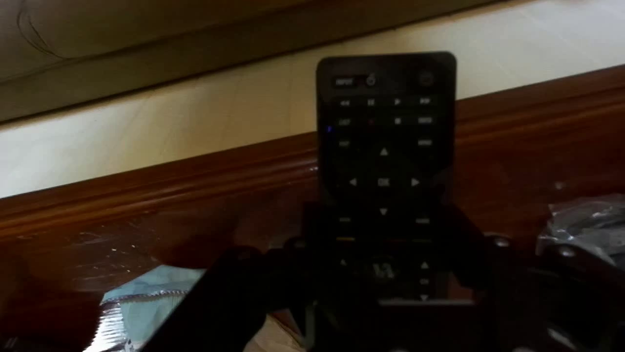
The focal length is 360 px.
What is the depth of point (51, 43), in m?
0.516
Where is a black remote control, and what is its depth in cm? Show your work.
Pixel: (391, 204)
Edges: (319, 176), (450, 176)
Apparent size = 450 - 319 = 131 px
True size ≈ 5.7 cm
Depth = focal length × true size / apparent size = 360 × 5.7 / 131 = 15.7 cm
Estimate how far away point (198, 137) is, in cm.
45.4
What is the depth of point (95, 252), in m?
0.290
